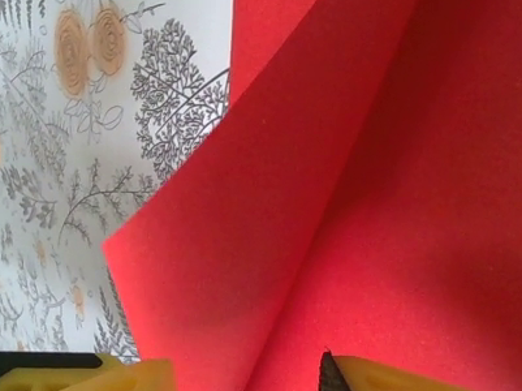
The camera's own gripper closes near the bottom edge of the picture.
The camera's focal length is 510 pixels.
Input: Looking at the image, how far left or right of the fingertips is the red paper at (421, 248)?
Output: right 4 centimeters
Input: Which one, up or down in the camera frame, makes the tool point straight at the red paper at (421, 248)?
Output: up
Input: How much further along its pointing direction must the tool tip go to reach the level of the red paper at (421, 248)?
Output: 2 centimeters
